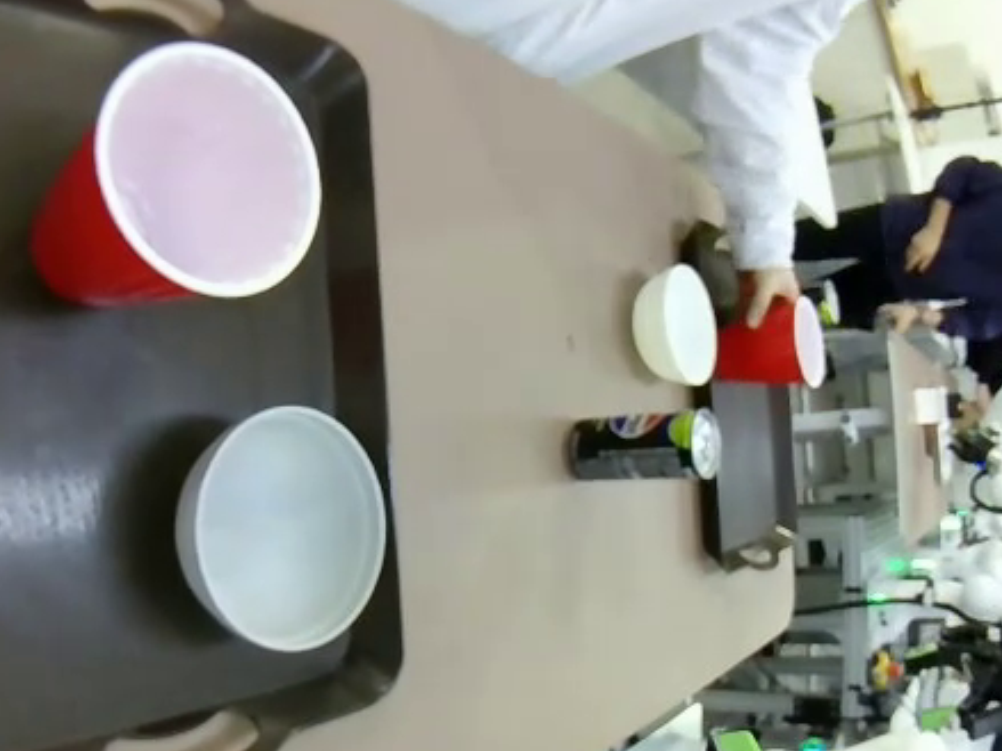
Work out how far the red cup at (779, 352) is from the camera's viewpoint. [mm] Maybe 846mm.
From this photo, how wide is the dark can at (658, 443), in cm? About 5.0cm.
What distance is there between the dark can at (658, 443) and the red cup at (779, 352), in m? About 0.332m.
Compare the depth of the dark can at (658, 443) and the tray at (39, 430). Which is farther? The dark can.
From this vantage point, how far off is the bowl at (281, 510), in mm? Maybe 427mm.
